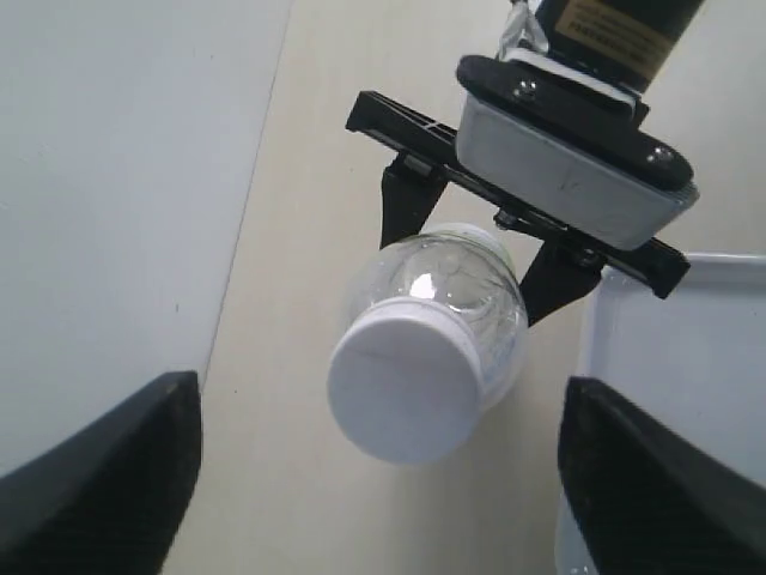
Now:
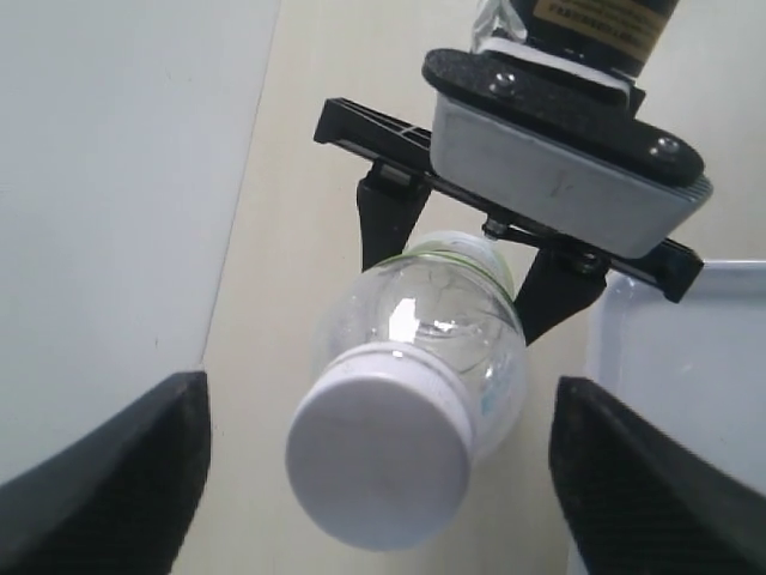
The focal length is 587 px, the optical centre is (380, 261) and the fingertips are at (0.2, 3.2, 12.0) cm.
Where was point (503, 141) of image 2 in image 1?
[522, 140]
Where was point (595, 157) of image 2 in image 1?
[600, 160]
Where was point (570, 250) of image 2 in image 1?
[571, 245]
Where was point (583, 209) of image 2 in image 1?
[587, 205]
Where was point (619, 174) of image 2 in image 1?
[619, 176]
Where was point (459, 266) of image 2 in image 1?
[472, 246]
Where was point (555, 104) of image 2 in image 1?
[570, 112]
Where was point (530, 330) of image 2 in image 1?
[532, 313]
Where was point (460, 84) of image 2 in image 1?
[488, 87]
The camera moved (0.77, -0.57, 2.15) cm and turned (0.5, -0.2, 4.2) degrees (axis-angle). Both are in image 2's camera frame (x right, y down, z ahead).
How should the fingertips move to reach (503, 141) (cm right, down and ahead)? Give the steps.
Match in image 1: (522, 140)
Lens distortion: small
Without the rotation = (522, 140) rotated by (-0.5, 0.2, -4.2) degrees = (515, 135)
Disparity in x = 515 - 503 = 12 px
Pixels from centre = 515 - 380 = 135 px
Depth = (focal length * move right - pixels from centre * move ahead) / disparity = (587 * 0.77 - 135 * 2.15) / 12 = (451.99 - 290.25) / 12 = 161.74 / 12 = 13.5 cm
Right of the camera = (x - centre x) * depth / focal length = (503 - 380) * 13.5 / 587 = 2.8 cm
Down from the camera = (y - centre y) * depth / focal length = (141 - 261) * 13.5 / 587 = -2.8 cm
From the fingertips = (right, down, depth) - fingertips = (2.8, -2.8, 13.5) - (0.2, 3.2, 12.0) = (2.6, -6.0, 1.5) cm
Is that point where the fingertips would close? no
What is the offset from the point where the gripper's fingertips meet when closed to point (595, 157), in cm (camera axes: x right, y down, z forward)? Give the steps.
Match in image 1: (600, 160)
Lens distortion: small
Without the rotation = (600, 160) rotated by (-0.5, 0.2, -4.2) degrees = (594, 149)
Disparity in y = 149 - 157 = -8 px, too small to triangulate
Depth ≈ 12.8 cm
Right of the camera = (x - centre x) * depth / focal length = (595 - 380) * 12.8 / 587 = 4.7 cm
Down from the camera = (y - centre y) * depth / focal length = (157 - 261) * 12.8 / 587 = -2.3 cm
From the fingertips = (right, down, depth) - fingertips = (4.7, -2.3, 12.8) - (0.2, 3.2, 12.0) = (4.5, -5.5, 0.8) cm
Is that point where the fingertips would close? no
